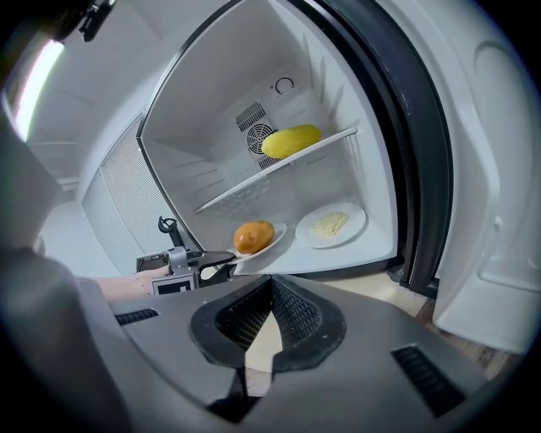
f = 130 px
- camera depth of the surface at (385, 175): 9.9 cm
- camera range to the surface at (298, 189): 34.1 cm
- the surface at (168, 282) z-depth: 11.6 cm
- distance from camera to the surface at (284, 175): 34.0 cm
- camera-to-surface at (292, 251) distance: 25.0 cm
- sensor-to-surface at (257, 105) distance: 26.8 cm
- the surface at (257, 105) to the surface at (298, 189) straight line: 24.8 cm
- the surface at (186, 124) distance from lens: 24.8 cm
